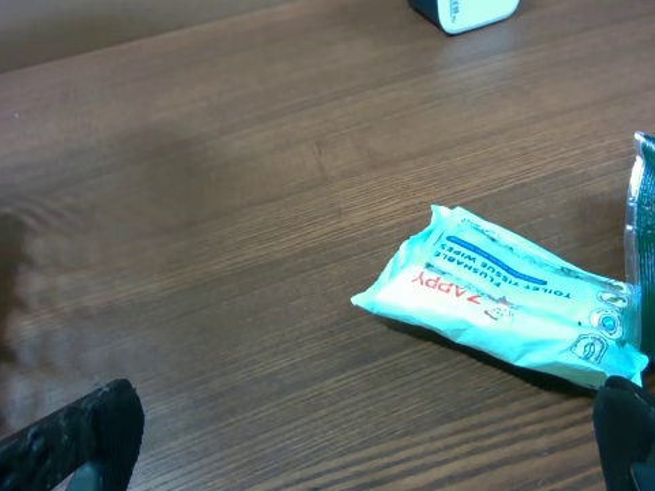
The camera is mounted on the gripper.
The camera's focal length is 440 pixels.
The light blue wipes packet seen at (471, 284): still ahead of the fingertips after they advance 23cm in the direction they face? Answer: no
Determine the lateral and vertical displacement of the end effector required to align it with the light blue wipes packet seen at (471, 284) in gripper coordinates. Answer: Shift 4.4cm right and 2.8cm down.
